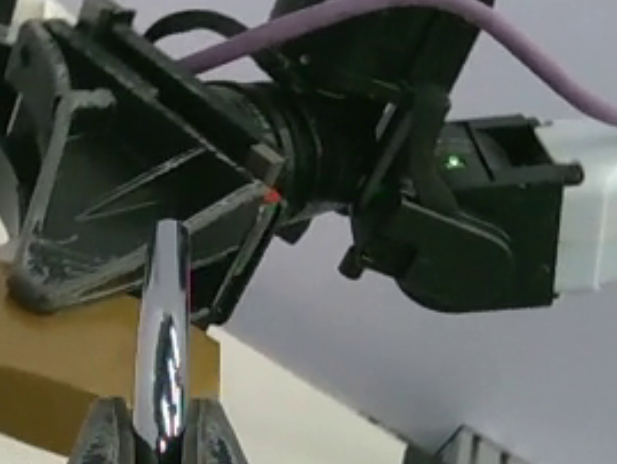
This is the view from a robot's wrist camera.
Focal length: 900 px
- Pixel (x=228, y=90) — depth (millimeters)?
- It's about 306 millimeters away.
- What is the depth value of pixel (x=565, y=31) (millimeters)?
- That's 709 millimeters.
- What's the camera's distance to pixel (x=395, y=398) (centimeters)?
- That's 86.1 centimeters.
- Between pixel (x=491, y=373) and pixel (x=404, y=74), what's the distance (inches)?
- 21.5 inches
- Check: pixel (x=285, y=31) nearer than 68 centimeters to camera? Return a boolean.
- true
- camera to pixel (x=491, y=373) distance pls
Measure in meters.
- It's roughly 0.830 meters from the lens.
